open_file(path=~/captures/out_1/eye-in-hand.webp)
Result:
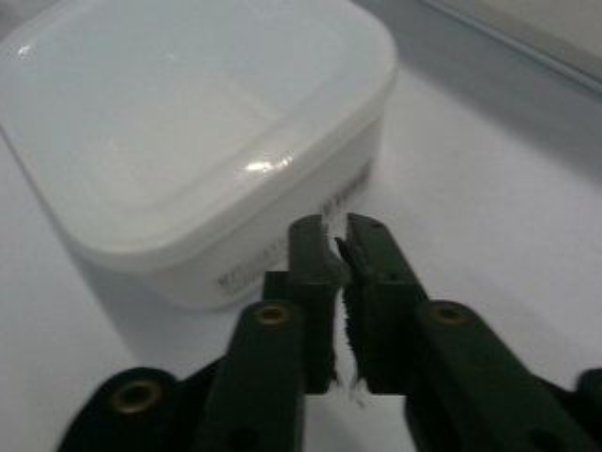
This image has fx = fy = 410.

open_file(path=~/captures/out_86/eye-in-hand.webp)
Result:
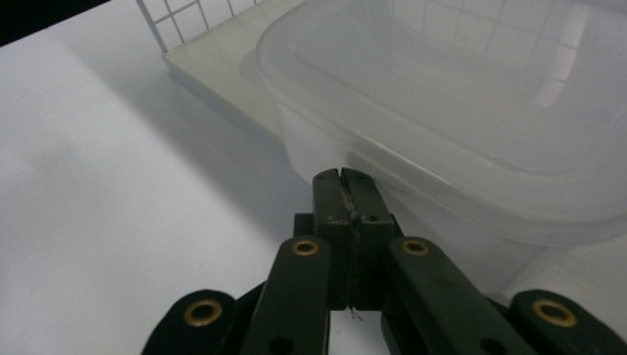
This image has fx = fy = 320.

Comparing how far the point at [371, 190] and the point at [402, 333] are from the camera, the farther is the point at [371, 190].
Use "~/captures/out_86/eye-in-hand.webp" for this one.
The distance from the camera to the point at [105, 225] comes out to 17.4 cm.
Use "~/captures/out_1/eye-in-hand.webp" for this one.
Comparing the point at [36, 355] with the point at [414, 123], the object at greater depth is the point at [414, 123].
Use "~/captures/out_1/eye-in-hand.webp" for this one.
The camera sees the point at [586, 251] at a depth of 15.1 cm.
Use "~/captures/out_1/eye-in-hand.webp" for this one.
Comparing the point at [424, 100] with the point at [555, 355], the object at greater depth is the point at [424, 100].
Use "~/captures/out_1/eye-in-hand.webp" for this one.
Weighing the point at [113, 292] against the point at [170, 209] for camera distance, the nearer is the point at [170, 209].
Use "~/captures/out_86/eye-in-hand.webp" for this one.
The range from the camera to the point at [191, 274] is 15.3 cm.
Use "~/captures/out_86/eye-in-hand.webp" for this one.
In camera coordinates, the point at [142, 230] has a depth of 17.0 cm.
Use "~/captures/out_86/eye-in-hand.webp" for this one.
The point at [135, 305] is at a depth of 14.7 cm.
